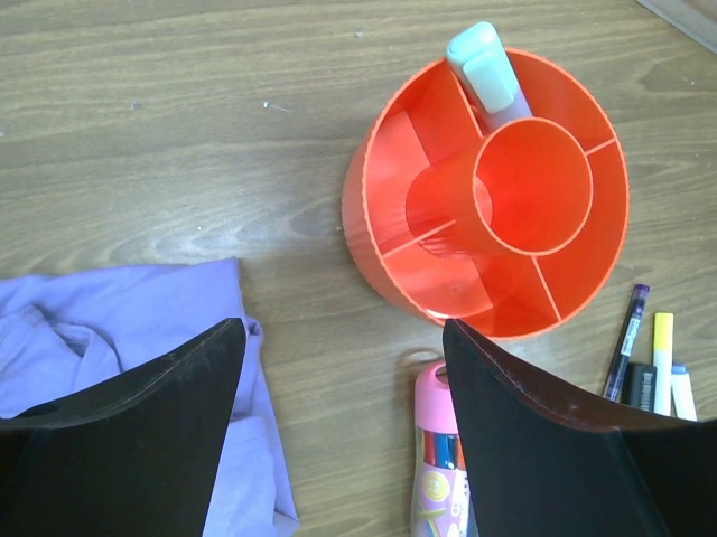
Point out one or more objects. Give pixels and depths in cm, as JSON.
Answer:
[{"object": "round orange plastic tub", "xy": [364, 241], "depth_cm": 21.9}]

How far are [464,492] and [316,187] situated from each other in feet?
0.726

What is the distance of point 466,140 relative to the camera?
22.9 centimetres

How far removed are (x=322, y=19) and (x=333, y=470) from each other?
30.9 centimetres

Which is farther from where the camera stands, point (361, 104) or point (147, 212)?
point (361, 104)

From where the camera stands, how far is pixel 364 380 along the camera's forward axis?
30.6 centimetres

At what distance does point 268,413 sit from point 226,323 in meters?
0.167

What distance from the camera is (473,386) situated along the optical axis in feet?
0.373

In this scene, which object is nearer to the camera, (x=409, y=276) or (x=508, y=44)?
(x=409, y=276)

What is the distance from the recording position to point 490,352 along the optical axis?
10.9cm

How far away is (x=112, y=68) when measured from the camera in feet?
0.877

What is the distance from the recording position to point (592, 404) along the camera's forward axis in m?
0.076

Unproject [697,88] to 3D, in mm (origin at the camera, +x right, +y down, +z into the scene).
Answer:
(281, -155, 363)

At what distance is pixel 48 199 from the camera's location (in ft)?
0.858

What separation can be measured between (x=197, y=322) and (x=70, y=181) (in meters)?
0.121

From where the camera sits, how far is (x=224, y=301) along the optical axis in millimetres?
249

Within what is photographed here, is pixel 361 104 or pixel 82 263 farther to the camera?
pixel 361 104

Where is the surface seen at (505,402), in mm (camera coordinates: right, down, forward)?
(29, 26, 88)
